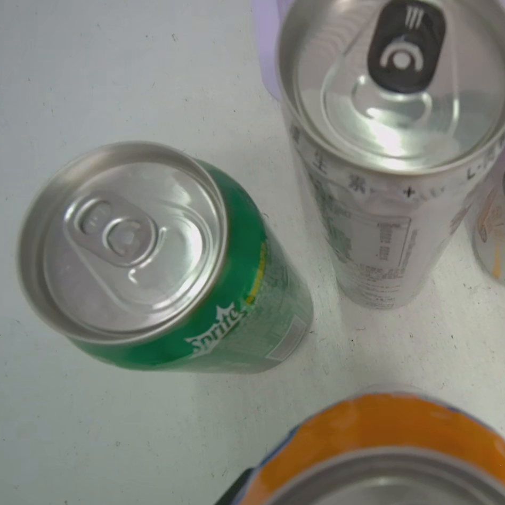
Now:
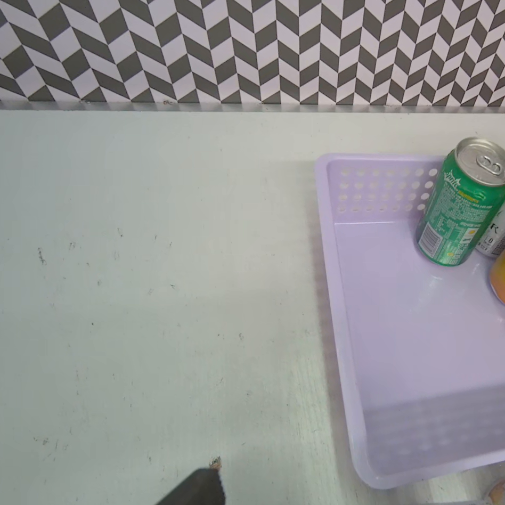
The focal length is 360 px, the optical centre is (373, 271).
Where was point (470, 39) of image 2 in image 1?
out of view
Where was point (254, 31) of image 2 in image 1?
out of view
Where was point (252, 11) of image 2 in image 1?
out of view
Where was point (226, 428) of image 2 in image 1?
[161, 135]
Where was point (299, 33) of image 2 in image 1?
out of view
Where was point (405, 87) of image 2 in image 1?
out of view
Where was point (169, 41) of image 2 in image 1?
out of view
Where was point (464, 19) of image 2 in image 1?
out of view
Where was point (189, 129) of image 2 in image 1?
out of view
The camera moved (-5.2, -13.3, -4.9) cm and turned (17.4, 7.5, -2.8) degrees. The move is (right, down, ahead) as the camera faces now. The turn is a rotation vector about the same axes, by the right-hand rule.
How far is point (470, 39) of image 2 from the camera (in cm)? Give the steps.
Same point in image 1: out of view, so can't triangulate
Depth by eye ≈ 48.1 cm
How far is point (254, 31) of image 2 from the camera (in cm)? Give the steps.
Same point in image 1: out of view, so can't triangulate
Depth by eye ≈ 41.1 cm
